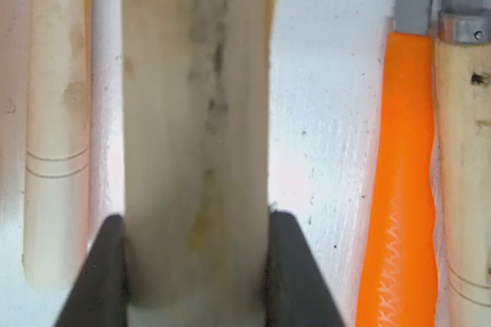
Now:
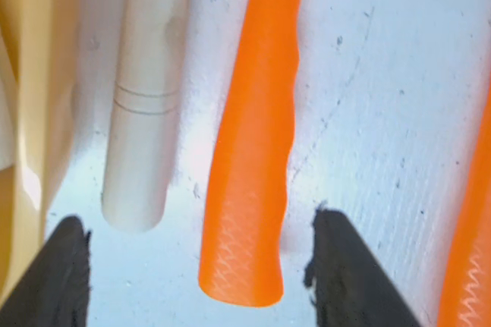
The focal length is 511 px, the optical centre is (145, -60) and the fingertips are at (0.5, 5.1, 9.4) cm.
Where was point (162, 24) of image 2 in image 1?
[61, 91]
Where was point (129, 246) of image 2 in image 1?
[47, 304]
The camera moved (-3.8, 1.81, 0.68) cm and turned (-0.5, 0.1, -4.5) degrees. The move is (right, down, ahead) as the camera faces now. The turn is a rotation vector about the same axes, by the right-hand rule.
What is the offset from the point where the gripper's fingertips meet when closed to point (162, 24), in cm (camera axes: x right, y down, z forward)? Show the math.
Match in image 1: (61, 91)
Lens distortion: small
With the camera's turn undone = (61, 91) rotated by (0.5, -0.1, 4.5) degrees = (49, 79)
Shift in x = 49 − 162 = -113 px
Pixels from centre = 49 − 145 = -96 px
Depth = (focal length × move right − pixels from centre × move ahead) ÷ shift = (511 × (-3.8) − (-96) × 0.68) ÷ (-113) = (-1941.8 − (-65.28)) ÷ (-113) = -1876.52 ÷ (-113) = 16.6 cm
Right of the camera ≈ 0.6 cm
Down from the camera ≈ 2.5 cm
Offset = (right, down, depth) − fingertips = (0.6, 2.5, 16.6) − (0.5, 5.1, 9.4) = (0.1, -2.6, 7.2) cm
Between the fingers? no
